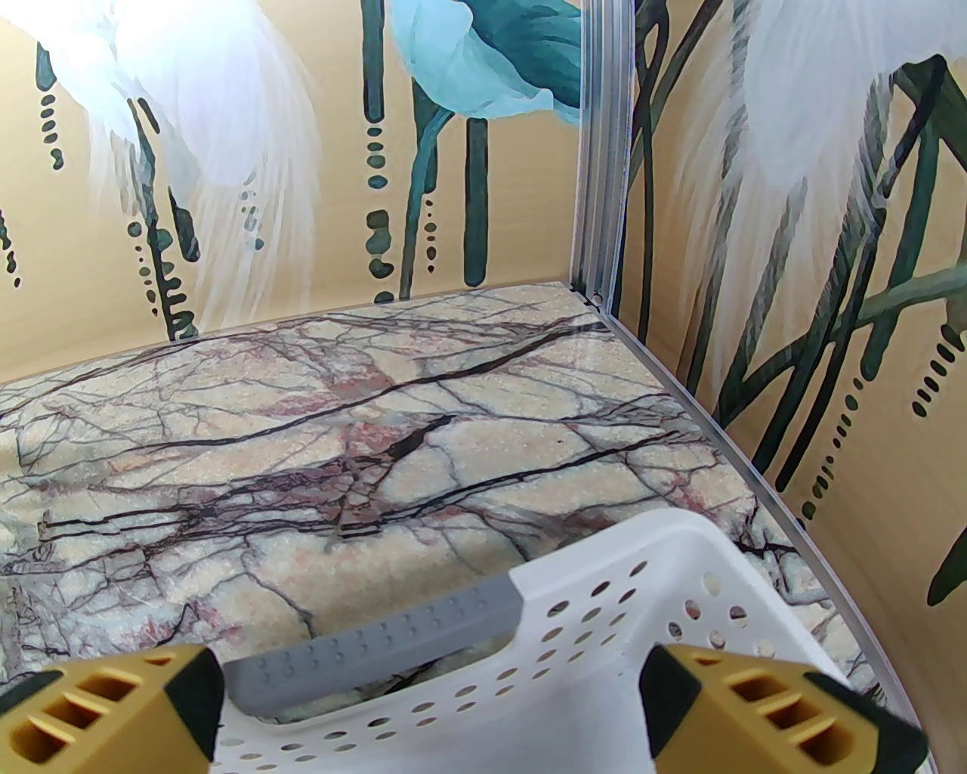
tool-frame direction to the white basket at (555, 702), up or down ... down
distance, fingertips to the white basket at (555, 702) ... 0.11 m
